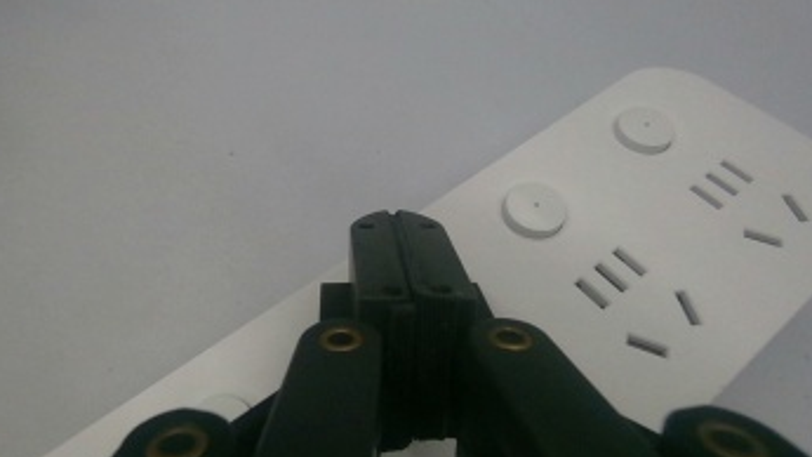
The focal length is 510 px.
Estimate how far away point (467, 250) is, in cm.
11.4
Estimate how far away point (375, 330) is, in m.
0.074
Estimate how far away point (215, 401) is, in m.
0.097
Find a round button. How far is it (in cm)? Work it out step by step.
Location: (535, 210)
Opposite edges: (502, 212), (566, 212)
Size in the image = 566 − 502 = 64 px
Physical size ≈ 1.4 cm
Depth = focal length × physical size ÷ size in the image = 510 × 1.4 ÷ 64 = 11.2 cm
